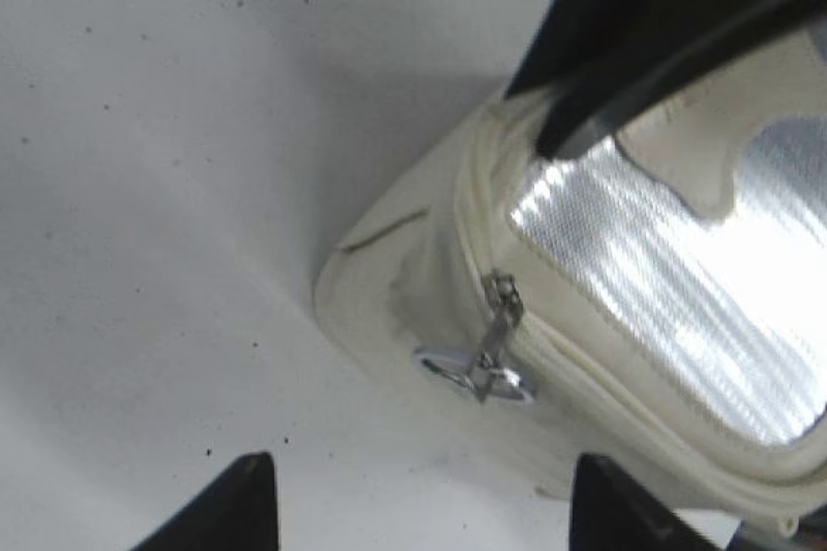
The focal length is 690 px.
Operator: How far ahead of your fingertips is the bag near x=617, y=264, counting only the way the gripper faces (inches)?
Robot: 2.6 in
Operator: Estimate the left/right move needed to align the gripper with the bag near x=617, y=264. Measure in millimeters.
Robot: 48 mm to the right
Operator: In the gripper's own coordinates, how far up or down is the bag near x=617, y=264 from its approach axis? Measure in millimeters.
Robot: 26 mm up
